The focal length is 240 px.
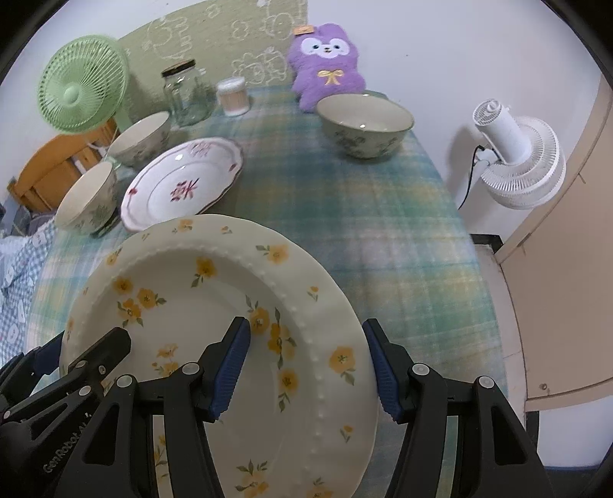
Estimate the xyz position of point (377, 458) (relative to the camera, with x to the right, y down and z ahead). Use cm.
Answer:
(5.7, 15.2, 13.0)

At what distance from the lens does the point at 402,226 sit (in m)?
0.235

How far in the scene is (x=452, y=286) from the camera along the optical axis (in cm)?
19.8

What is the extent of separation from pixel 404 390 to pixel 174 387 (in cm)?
7.8

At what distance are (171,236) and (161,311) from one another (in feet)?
0.164

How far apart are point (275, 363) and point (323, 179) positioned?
0.224m

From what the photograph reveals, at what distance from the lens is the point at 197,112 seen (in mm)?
369

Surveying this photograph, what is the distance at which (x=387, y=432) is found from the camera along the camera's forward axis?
0.462ft

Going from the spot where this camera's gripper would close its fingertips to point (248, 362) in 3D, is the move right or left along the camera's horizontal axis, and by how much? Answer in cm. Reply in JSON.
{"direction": "left", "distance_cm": 3.2}

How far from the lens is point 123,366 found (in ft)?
0.379

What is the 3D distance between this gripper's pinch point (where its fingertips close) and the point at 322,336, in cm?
3.2

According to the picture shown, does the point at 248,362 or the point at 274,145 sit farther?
the point at 274,145

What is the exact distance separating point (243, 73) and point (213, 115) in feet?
0.454

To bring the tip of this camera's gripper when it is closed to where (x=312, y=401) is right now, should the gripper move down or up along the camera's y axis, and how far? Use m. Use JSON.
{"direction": "down", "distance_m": 0.022}

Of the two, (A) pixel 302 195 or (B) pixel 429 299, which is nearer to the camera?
(B) pixel 429 299

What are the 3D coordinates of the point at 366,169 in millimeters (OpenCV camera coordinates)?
(79, -119, 282)

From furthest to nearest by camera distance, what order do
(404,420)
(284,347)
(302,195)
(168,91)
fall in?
(168,91)
(302,195)
(284,347)
(404,420)

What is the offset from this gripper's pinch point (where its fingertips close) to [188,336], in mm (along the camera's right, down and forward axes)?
(-74, 10, 1)

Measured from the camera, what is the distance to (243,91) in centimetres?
35.0

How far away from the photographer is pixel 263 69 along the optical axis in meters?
0.399

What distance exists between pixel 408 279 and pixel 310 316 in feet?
0.456

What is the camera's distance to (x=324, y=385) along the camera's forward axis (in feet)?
0.286

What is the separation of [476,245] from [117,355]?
1.420m

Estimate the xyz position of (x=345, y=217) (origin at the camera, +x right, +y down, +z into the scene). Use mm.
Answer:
(43, -47, 243)

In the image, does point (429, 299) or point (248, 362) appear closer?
point (248, 362)

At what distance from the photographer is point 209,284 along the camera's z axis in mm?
132

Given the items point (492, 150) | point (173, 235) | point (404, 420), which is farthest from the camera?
point (492, 150)
